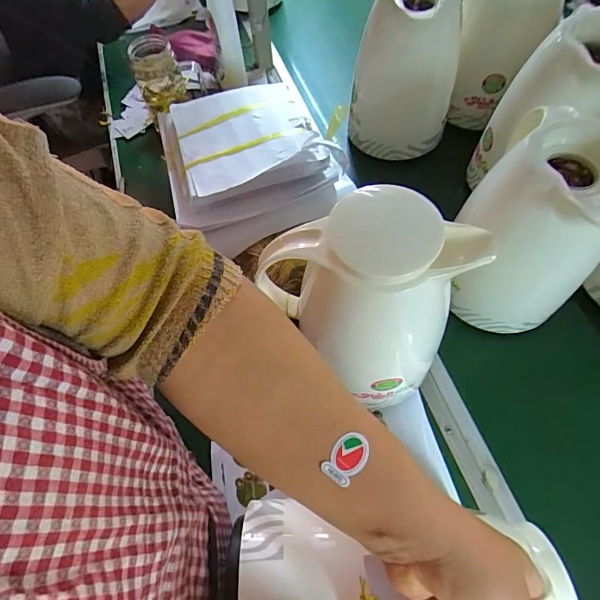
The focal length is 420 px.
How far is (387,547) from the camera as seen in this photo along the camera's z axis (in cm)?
24.1

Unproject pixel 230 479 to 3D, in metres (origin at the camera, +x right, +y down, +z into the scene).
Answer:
(-0.082, 0.208, 0.481)

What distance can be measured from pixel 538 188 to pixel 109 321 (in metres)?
0.388

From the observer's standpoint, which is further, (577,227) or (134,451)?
(577,227)

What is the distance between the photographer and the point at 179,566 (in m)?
0.275

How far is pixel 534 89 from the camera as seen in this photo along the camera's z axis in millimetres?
516

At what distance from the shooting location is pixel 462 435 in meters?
0.494

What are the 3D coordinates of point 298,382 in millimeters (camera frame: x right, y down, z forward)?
(-1, 50, 254)

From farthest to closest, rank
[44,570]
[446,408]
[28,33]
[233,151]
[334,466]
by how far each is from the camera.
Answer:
[28,33]
[233,151]
[446,408]
[334,466]
[44,570]

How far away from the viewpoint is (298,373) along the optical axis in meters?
0.257

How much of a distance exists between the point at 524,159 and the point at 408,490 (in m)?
0.343

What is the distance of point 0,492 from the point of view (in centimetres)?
15.2

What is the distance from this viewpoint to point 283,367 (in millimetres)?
254

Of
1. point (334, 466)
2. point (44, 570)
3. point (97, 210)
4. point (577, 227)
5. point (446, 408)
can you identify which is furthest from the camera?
point (446, 408)

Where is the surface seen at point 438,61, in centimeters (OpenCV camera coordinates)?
(20.1, -34.7, 61.0)

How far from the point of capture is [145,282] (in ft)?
0.770

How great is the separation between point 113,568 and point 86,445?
0.063 m

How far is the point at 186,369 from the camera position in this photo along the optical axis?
250 millimetres

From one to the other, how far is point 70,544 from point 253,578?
0.560ft

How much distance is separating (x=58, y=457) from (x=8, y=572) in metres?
0.042

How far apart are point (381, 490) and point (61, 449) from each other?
0.167 metres

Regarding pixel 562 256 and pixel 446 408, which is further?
pixel 446 408

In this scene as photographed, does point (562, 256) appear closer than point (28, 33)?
Yes
